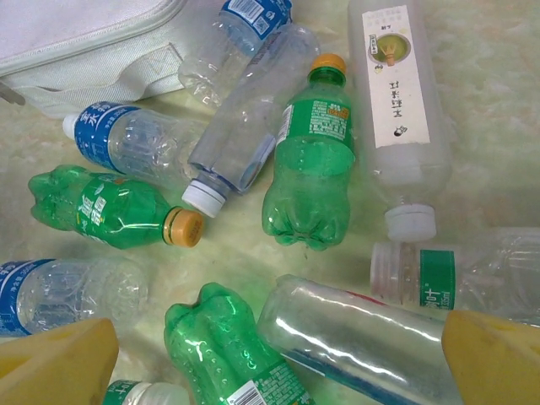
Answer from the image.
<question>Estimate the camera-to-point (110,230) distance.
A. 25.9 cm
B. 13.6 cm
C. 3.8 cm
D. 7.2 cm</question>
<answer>A</answer>
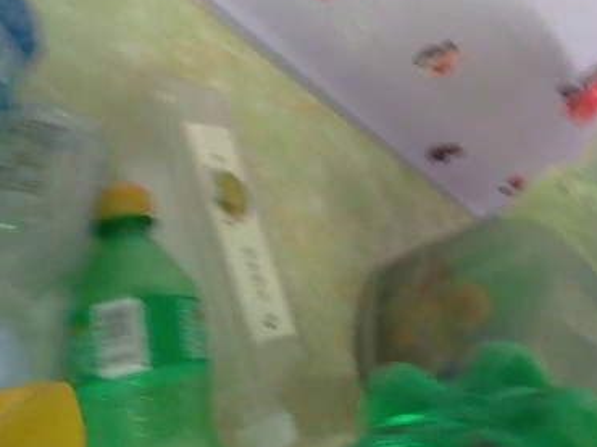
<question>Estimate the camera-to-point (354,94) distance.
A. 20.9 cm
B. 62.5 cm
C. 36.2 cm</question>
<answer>B</answer>
